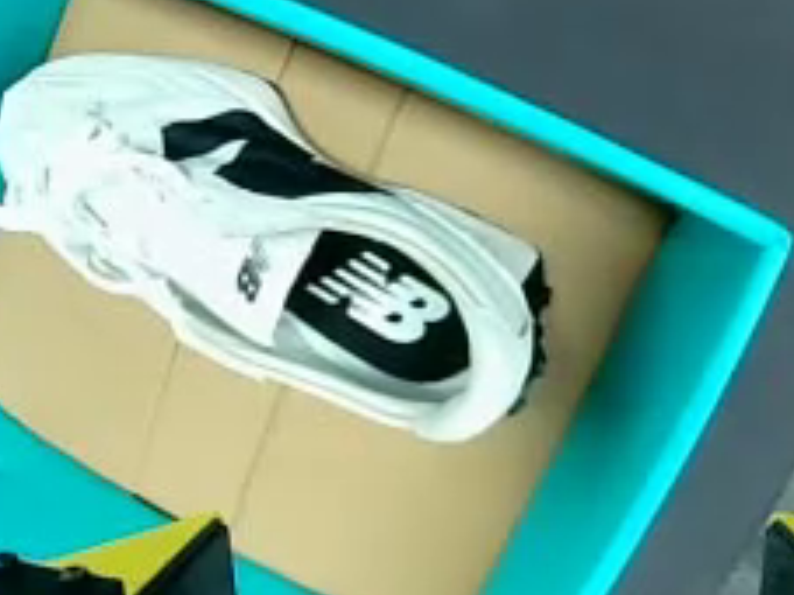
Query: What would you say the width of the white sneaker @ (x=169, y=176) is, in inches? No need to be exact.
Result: about 4in
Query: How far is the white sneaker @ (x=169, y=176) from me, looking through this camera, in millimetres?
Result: about 267mm
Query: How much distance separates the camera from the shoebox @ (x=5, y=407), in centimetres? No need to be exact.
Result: about 38cm
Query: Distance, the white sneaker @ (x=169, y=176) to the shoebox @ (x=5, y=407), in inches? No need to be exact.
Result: about 10in
